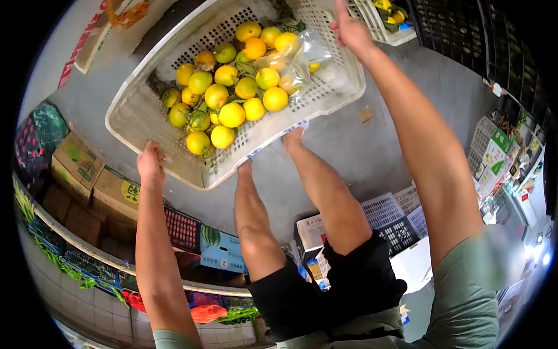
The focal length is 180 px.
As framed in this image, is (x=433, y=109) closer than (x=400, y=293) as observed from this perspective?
Yes

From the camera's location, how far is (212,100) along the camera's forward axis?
0.46 metres

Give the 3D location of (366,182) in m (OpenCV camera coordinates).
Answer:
(0.610, 0.056, 1.258)

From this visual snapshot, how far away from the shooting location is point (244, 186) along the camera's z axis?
666 mm

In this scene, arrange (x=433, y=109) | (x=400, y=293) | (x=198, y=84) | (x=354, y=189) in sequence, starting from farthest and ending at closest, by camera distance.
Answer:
(x=354, y=189), (x=198, y=84), (x=400, y=293), (x=433, y=109)

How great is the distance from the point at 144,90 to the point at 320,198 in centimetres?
67.4

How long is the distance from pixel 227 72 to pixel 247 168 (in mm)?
404

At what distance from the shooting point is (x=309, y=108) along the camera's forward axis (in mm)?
482

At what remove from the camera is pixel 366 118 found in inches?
34.11

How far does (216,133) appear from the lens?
0.52m

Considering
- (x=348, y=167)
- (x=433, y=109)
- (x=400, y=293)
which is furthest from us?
(x=348, y=167)

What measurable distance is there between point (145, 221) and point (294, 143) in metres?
0.60

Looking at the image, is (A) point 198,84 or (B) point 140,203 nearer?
(B) point 140,203

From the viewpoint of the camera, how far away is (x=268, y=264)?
40.9cm

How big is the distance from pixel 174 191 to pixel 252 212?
0.65 meters

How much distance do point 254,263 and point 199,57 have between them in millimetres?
615

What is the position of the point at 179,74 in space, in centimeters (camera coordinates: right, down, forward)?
(-33.7, -32.2, 42.5)

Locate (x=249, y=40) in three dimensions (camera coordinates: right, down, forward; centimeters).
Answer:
(-10.5, -39.5, 40.5)

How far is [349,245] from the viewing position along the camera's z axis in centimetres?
37.4

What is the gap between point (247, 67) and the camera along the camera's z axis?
18.35 inches

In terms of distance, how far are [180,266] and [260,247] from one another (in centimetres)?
103.4

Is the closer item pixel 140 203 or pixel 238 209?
pixel 140 203

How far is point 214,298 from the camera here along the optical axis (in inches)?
31.70
